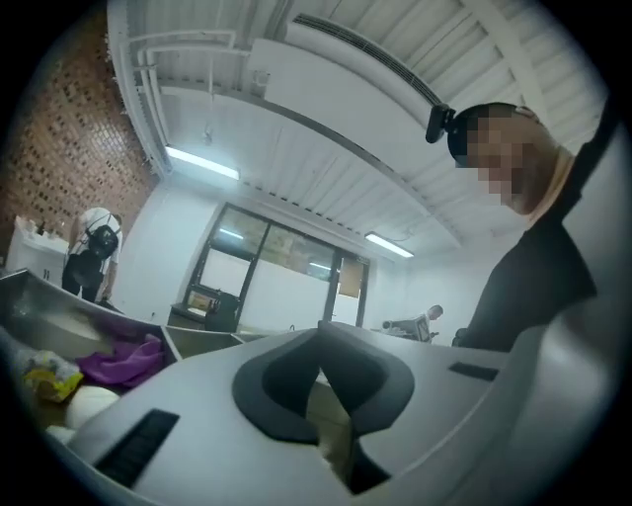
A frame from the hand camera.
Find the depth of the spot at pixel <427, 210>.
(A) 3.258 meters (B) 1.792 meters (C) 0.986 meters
(B)
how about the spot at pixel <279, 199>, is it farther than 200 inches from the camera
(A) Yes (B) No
(B)
